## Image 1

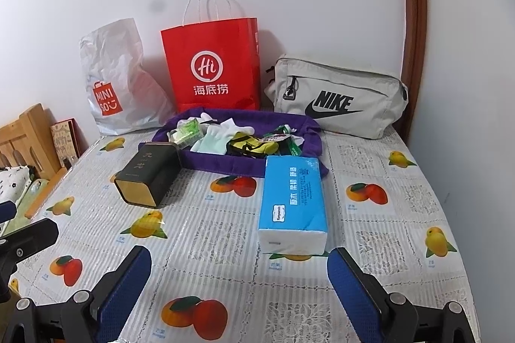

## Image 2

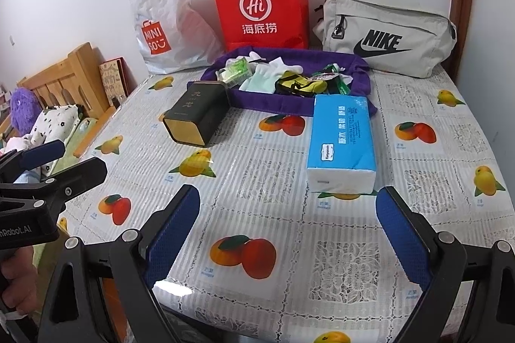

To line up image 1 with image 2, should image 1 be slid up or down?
up
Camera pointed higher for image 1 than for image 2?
yes
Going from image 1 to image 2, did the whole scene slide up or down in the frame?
up
